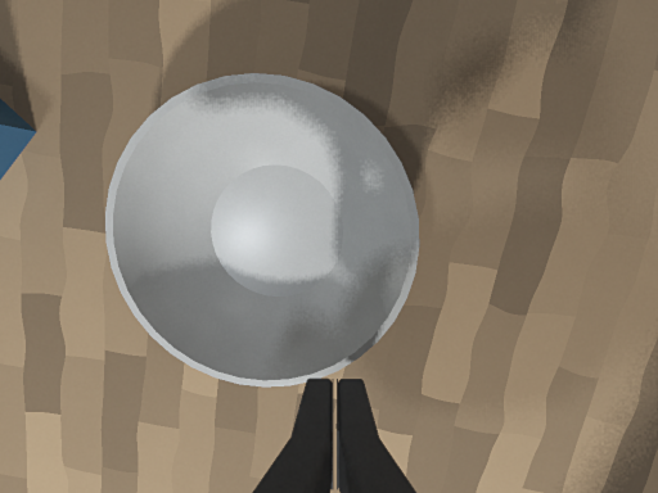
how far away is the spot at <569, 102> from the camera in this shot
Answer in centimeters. That's 14 centimeters.
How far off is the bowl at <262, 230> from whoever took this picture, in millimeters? It's about 150 millimeters away.
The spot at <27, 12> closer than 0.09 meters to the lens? no
